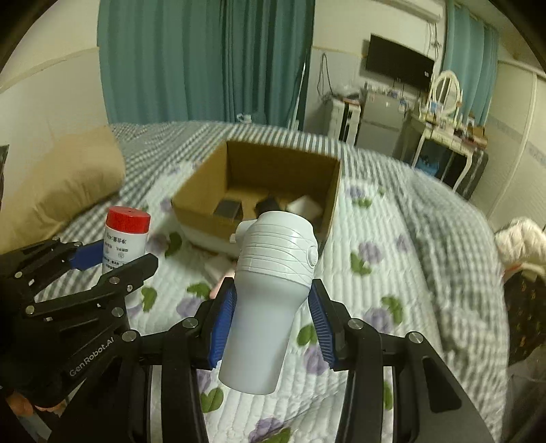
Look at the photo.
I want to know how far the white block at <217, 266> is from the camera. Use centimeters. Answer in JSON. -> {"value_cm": 30.7}
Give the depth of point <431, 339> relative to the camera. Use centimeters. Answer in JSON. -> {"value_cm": 18.9}
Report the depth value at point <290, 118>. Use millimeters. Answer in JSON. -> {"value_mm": 2086}
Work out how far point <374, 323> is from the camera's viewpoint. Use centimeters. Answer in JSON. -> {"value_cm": 24.9}
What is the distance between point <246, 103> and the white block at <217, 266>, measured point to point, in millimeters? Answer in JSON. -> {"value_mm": 2301}
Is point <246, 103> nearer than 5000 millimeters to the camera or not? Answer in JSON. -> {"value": true}
